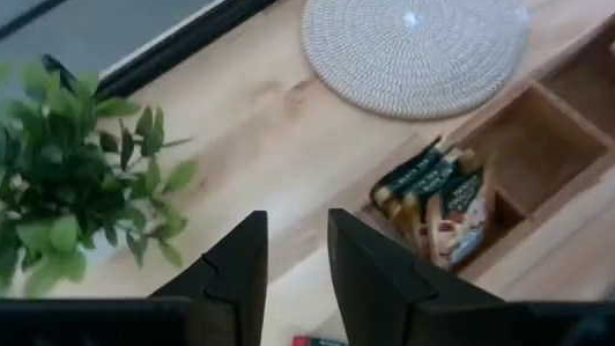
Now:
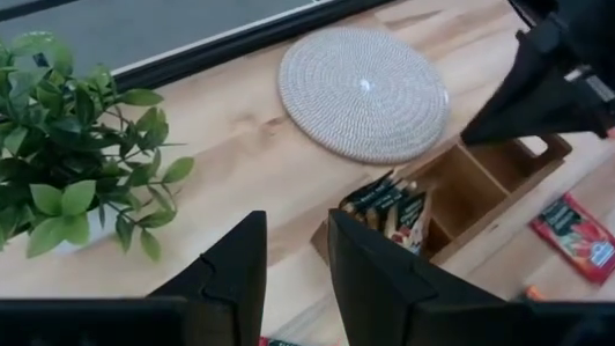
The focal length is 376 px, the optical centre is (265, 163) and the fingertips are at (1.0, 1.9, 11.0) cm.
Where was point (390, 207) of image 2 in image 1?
[434, 192]
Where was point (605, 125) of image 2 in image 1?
out of view
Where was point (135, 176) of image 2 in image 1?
[137, 188]
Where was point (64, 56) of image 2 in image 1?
[36, 75]
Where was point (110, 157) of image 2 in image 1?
[112, 170]
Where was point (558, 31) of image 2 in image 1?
out of view
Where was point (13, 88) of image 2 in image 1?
out of view
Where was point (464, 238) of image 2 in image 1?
[542, 215]
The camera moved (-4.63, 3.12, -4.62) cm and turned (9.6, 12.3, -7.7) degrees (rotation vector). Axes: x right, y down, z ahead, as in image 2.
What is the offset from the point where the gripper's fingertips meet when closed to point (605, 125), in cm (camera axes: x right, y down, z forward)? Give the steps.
Match in image 1: out of view, so can't triangulate
Depth by eye ≈ 22.0 cm
Right of the camera ≈ 20.1 cm
Down from the camera ≈ -2.2 cm
From the fingertips = (right, down, depth) - fingertips = (20.1, -2.2, 22.0) - (1.0, 1.9, 11.0) = (19.1, -4.1, 11.0) cm
Would closing now pinch that exact spot? no
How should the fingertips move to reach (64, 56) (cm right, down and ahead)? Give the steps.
Match in image 1: (36, 75)
Lens distortion: small
Without the rotation = (36, 75) rotated by (-9.6, -12.3, 7.7) degrees = (-69, 91)
Shift in x = -69 - 64 = -133 px
Pixels from centre = -69 - 265 = -334 px
Depth = (focal length × move right - pixels from centre × move ahead) / shift = (376 × (-4.63) - (-334) × (-4.62)) / (-133) = (-1740.88 - 1543.08) / (-133) = -3283.96 / (-133) = 24.7 cm
Right of the camera ≈ -13.4 cm
Down from the camera ≈ -7.1 cm
From the fingertips = (right, down, depth) - fingertips = (-13.4, -7.1, 24.7) - (1.0, 1.9, 11.0) = (-14.4, -9.0, 13.7) cm
Would closing now pinch that exact spot? no
